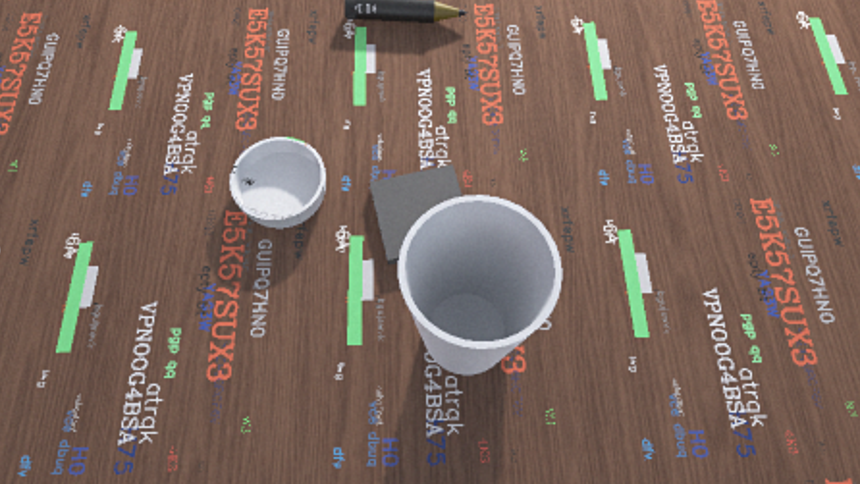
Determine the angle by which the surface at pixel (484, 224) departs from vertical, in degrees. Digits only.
6
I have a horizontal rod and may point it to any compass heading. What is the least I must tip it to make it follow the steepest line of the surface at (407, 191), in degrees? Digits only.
0
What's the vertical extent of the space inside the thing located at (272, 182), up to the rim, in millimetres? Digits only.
13
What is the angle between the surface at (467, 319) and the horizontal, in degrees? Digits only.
0
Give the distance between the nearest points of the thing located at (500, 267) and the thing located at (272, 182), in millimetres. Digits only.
94
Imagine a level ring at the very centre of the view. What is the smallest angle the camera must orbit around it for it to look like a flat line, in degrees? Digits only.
67
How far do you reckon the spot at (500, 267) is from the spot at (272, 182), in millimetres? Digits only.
166
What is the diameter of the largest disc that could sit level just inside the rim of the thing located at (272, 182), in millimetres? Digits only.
55
